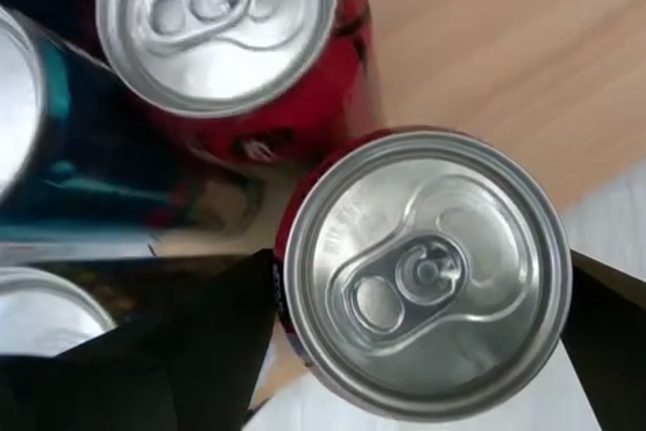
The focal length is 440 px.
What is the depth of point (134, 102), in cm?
10.3
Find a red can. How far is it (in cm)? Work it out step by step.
Location: (233, 19)
Edge pixels: (106, 52), (371, 52)
Size in pixels = 371 - 106 = 265 px
Real size ≈ 5.9 cm
Depth = focal length * real size / size in pixels = 440 * 5.9 / 265 = 9.8 cm
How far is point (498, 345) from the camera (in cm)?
8.4
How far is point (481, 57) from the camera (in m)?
0.21
